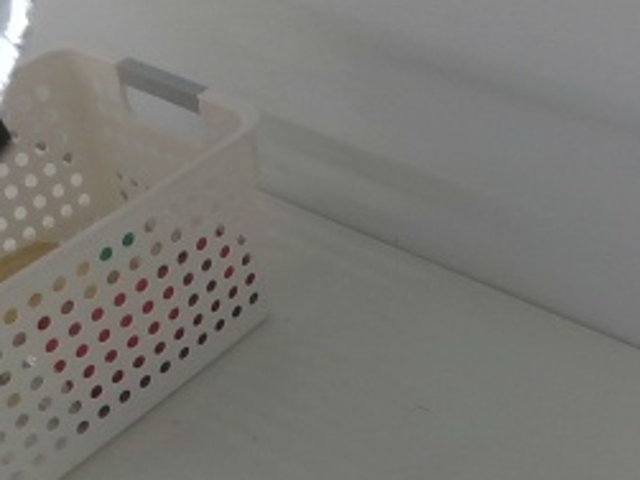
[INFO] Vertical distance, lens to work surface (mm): 472
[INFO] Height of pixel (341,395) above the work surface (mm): 0
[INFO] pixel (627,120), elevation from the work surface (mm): 153
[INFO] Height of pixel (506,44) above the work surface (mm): 177
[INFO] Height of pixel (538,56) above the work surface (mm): 175
